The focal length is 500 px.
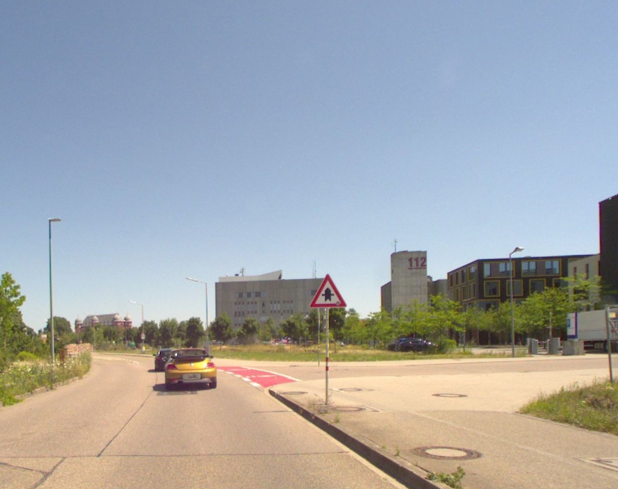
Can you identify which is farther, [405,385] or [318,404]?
[405,385]

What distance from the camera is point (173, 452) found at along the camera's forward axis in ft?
21.1

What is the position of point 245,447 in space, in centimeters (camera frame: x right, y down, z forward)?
(-90, 285, 694)

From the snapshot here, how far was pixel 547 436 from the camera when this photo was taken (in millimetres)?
7437

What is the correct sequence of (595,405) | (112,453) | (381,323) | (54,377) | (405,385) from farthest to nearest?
(381,323) → (54,377) → (405,385) → (595,405) → (112,453)

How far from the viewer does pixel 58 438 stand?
711 cm

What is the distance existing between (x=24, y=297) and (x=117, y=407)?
17.2m

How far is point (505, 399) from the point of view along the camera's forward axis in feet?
38.8

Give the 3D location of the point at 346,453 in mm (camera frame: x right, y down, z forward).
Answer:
(504, 2799, 6848)

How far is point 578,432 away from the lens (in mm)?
7829

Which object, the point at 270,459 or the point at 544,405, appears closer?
the point at 270,459

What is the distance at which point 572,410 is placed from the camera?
8.97 m

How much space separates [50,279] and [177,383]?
12.3 metres

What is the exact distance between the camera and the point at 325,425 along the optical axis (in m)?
8.73

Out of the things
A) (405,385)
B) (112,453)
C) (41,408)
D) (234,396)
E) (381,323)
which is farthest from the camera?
(381,323)

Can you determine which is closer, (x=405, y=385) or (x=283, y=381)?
(x=405, y=385)

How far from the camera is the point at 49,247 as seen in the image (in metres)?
23.9

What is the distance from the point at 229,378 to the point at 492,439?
50.1 ft

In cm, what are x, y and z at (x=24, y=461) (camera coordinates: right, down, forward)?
(-363, 269, 550)

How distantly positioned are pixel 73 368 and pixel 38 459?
19.5 m

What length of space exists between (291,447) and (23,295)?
23.2 meters

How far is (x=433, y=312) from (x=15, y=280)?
39818 millimetres

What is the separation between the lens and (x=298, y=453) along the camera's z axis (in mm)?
6714
